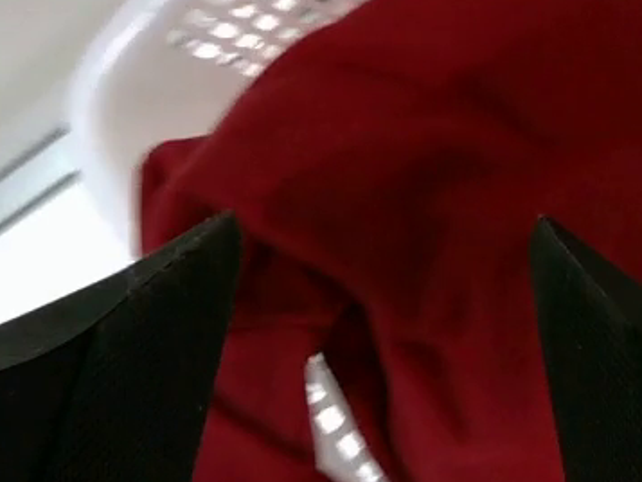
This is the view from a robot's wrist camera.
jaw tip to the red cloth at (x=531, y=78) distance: 0.055 m
